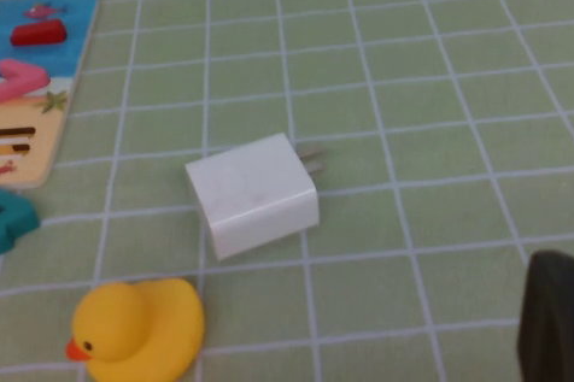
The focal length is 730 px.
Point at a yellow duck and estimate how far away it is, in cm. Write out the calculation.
Pixel: (139, 330)
Opposite edges: (72, 330), (203, 330)
Size in the image = 203 - 72 = 131 px
Physical size ~ 5.2 cm
Depth = focal length * physical size / size in the image = 730 * 5.2 / 131 = 29.0 cm
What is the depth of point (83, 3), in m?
0.510
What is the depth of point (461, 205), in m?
0.360
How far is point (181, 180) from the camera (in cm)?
38.4
